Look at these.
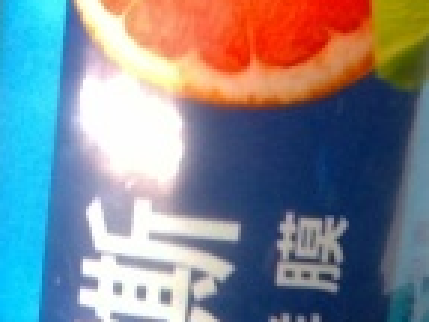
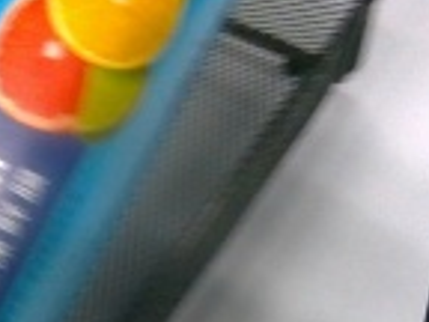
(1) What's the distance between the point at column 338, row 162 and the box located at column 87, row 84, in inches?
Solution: about 5.4 inches
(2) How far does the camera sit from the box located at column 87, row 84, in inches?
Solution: about 6.0 inches
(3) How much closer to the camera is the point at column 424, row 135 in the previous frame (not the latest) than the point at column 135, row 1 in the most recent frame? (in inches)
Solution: 3.8 inches
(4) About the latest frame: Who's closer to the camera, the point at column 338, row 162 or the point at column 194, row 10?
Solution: the point at column 194, row 10
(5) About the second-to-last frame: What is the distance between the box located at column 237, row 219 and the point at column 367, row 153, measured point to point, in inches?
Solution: about 0.5 inches
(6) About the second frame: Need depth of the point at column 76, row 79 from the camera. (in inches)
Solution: about 5.9 inches
